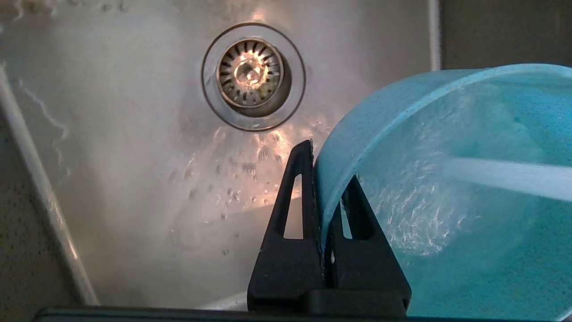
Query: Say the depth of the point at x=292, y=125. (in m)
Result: 0.345m.
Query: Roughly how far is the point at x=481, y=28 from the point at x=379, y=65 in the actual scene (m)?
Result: 0.109m.
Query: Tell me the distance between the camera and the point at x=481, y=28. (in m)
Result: 0.298m.
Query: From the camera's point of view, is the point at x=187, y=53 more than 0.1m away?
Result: Yes.
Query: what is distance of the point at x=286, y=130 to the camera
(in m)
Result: 0.344m.
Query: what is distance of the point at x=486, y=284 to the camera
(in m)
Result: 0.139m.
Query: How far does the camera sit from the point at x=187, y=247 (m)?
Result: 0.336m.
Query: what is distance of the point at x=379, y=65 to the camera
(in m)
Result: 0.357m.
